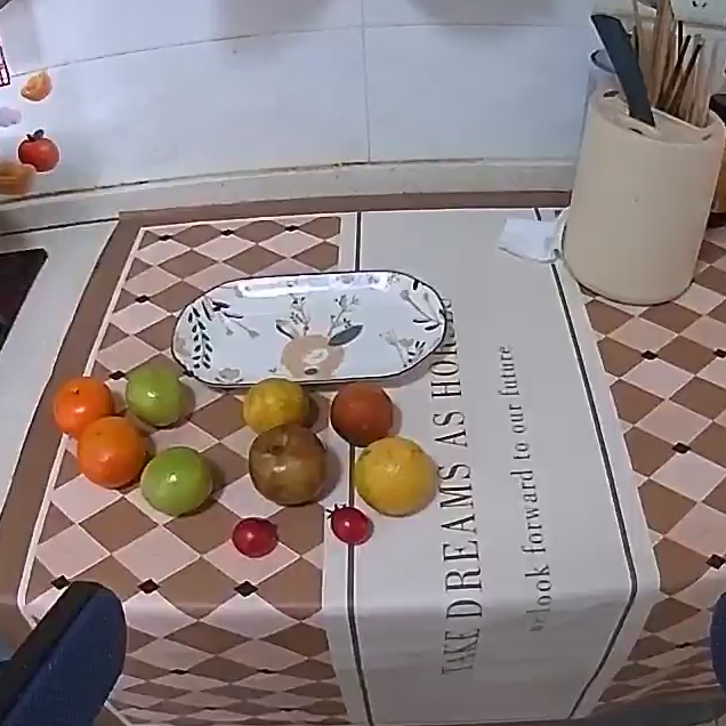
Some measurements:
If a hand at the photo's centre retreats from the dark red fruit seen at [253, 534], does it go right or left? Right.
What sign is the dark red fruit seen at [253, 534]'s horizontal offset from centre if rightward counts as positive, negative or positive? Negative.
